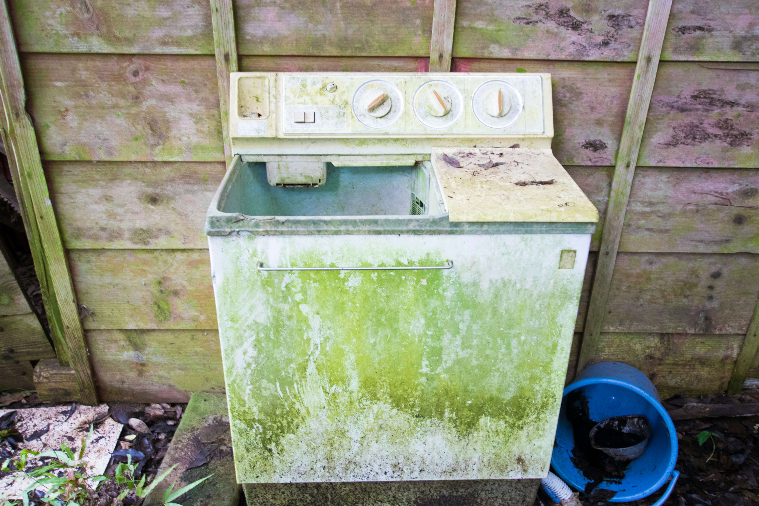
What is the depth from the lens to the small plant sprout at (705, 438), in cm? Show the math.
Edge pixels: (707, 430), (707, 462)
Actual size across the view ≈ 13.1 cm
Size in pixels = 462 - 430 = 32 px
Focal length ≈ 480 px
Depth = focal length * actual size / size in pixels = 480 * 13.1 / 32 = 196.5 cm
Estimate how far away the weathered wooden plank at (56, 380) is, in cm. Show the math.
Edge pixels: (33, 380), (76, 380)
Actual size across the view ≈ 18.3 cm
Size in pixels = 76 - 33 = 43 px
Depth = focal length * actual size / size in pixels = 480 * 18.3 / 43 = 204.3 cm
